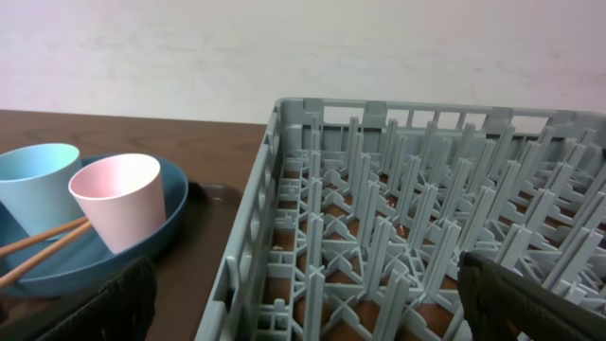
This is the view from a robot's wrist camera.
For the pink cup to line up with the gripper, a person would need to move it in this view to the right.
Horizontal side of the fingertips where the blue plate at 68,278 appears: left
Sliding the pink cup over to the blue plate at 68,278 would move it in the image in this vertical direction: down.
